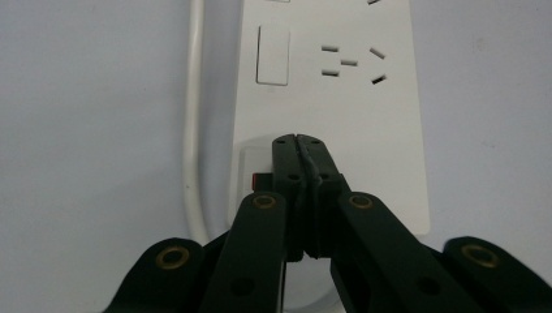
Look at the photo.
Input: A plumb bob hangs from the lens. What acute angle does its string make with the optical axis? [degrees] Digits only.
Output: 15
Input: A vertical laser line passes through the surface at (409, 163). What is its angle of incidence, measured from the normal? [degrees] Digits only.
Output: 1
